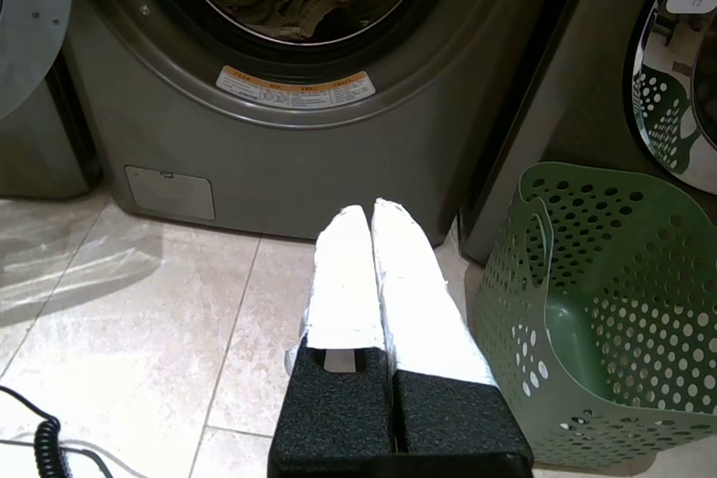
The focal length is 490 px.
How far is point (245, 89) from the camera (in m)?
0.779
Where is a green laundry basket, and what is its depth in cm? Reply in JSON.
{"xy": [639, 366], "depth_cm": 77.2}
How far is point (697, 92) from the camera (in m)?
0.646
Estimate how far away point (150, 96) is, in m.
0.778
